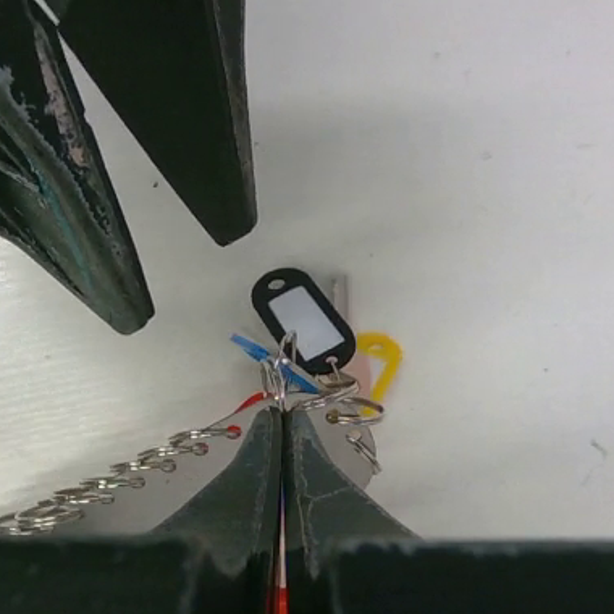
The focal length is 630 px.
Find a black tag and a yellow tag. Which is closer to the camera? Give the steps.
Black tag: pixel (304, 322), depth: about 20.4 cm
Yellow tag: pixel (377, 354), depth: about 23.1 cm
Depths: 20.4 < 23.1
Answer: black tag
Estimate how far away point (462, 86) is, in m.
0.242
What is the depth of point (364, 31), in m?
0.235
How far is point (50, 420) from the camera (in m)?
0.210
